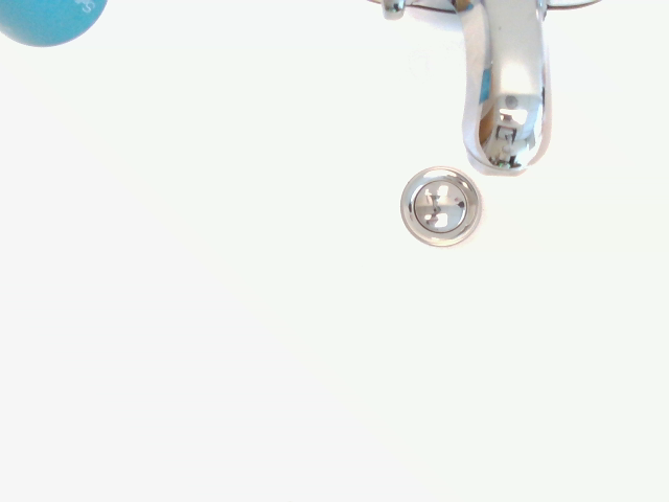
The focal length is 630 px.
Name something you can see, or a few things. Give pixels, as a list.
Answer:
- drain [441, 205]

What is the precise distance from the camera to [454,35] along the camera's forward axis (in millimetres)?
437
